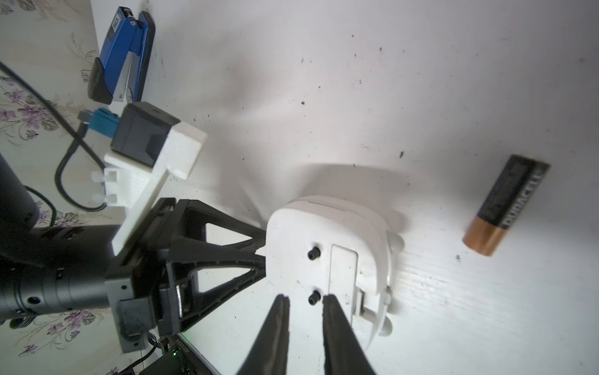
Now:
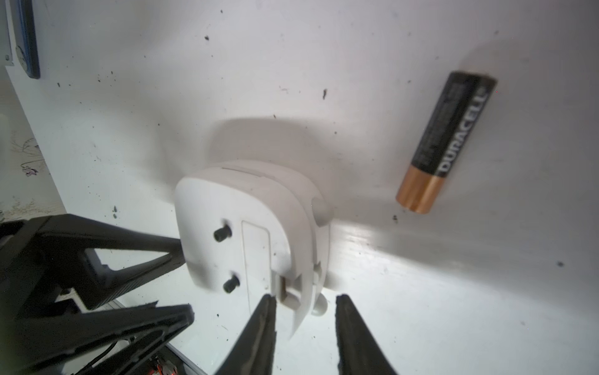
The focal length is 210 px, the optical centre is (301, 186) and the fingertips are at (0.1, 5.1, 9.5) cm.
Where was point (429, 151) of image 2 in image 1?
[495, 208]
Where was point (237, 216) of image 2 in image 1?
[329, 240]
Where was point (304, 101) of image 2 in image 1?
[382, 157]
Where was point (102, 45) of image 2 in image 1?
[205, 95]
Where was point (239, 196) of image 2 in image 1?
[332, 224]
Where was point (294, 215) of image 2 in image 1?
[377, 244]
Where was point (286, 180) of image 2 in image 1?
[365, 215]
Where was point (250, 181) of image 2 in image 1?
[339, 214]
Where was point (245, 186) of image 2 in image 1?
[337, 217]
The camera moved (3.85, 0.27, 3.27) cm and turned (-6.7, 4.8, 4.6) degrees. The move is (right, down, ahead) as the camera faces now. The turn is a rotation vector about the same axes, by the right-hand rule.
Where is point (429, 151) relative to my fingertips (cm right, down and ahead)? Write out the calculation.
In image 1: (495, 208)
Lens distortion: small
Corrected for the turn = (495, 208) rotated by (6.7, -4.8, -4.6) degrees = (465, 169)
Shift in x = 465 - 429 = 36 px
Pixels from centre = 465 - 301 = 164 px
Depth = (focal length × move right - pixels from centre × move ahead) / shift = (210 × 3.85 - 164 × 3.27) / 36 = (808.5 - 536.28) / 36 = 272.22 / 36 = 7.6 cm
Right of the camera = (x - centre x) × depth / focal length = (429 - 301) × 7.6 / 210 = 4.6 cm
Down from the camera = (y - centre y) × depth / focal length = (151 - 186) × 7.6 / 210 = -1.3 cm
Offset = (right, down, depth) - fingertips = (4.6, -1.3, 7.6) - (0.1, 5.1, 9.5) = (4.5, -6.4, -1.9) cm
Is that point where the fingertips would close? no
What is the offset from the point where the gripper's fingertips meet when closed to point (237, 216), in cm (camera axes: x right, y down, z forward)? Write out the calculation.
In image 1: (329, 240)
Lens distortion: small
Corrected for the turn = (329, 240) rotated by (6.7, -4.8, -4.6) degrees = (314, 213)
Shift in x = 314 - 237 = 77 px
Pixels from centre = 314 - 301 = 13 px
Depth = (focal length × move right - pixels from centre × move ahead) / shift = (210 × 3.85 - 13 × 3.27) / 77 = (808.5 - 42.51) / 77 = 765.99 / 77 = 9.9 cm
Right of the camera = (x - centre x) × depth / focal length = (237 - 301) × 9.9 / 210 = -3.0 cm
Down from the camera = (y - centre y) × depth / focal length = (216 - 186) × 9.9 / 210 = 1.4 cm
Offset = (right, down, depth) - fingertips = (-3.0, 1.4, 9.9) - (0.1, 5.1, 9.5) = (-3.1, -3.7, 0.4) cm
Is that point where the fingertips would close? no
